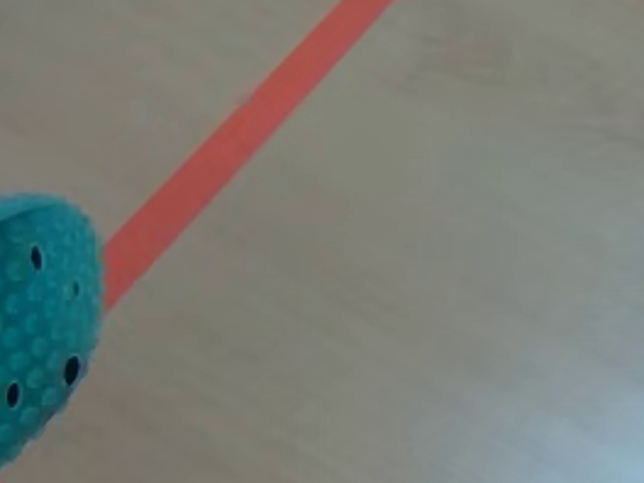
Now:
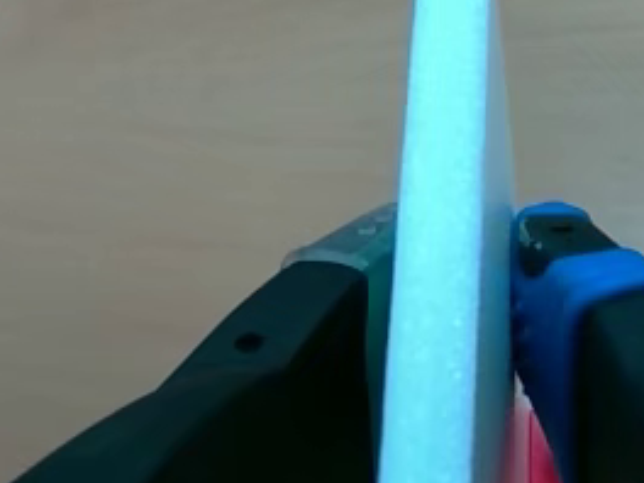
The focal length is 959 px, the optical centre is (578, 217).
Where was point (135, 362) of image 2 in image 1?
[447, 381]
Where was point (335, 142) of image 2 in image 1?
[628, 268]
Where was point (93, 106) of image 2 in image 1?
[450, 157]
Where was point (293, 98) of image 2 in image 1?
[603, 218]
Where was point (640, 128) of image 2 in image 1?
out of view
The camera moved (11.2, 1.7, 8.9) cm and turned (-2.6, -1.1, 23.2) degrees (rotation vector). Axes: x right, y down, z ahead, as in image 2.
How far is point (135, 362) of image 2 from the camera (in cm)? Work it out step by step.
Same point in image 1: (447, 381)
Lens distortion: small
With the camera's turn undone = (447, 381) rotated by (2.6, 1.1, -23.2) degrees = (532, 372)
Shift in x = 532 − 135 = 397 px
Pixels from centre = 532 − 578 = -46 px
Depth = (focal length × move right − pixels from centre × move ahead) / shift = (959 × 11.2 − (-46) × 8.9) / 397 = (10740.8 − (-409.4)) / 397 = 11150.2 / 397 = 28.1 cm
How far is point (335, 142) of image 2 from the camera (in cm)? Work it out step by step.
Same point in image 1: (628, 268)
Lens distortion: small
With the camera's turn undone = (628, 268) rotated by (2.6, 1.1, -23.2) degrees = (653, 198)
Shift in x = 653 − 335 = 318 px
Pixels from centre = 653 − 578 = 75 px
Depth = (focal length × move right − pixels from centre × move ahead) / shift = (959 × 11.2 − 75 × 8.9) / 318 = (10740.8 − 667.5) / 318 = 10073.3 / 318 = 31.7 cm
